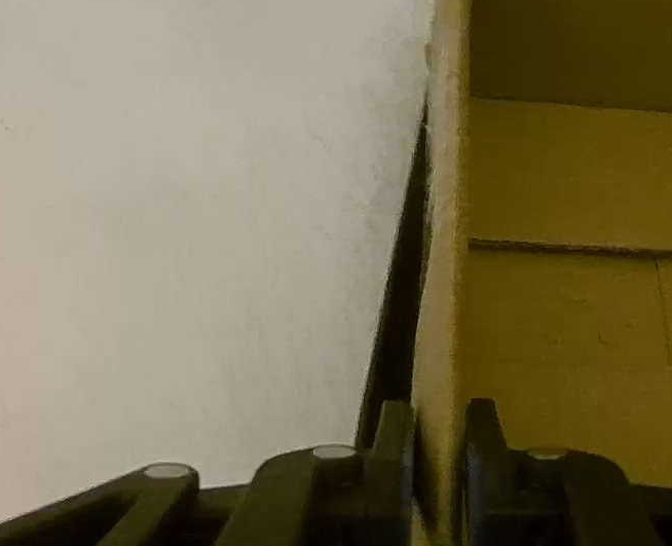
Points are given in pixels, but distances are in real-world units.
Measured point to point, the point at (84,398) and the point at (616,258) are 18 cm apart.
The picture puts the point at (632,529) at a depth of 8 cm.
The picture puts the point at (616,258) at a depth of 23 cm.
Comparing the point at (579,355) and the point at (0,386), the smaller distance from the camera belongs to the point at (579,355).
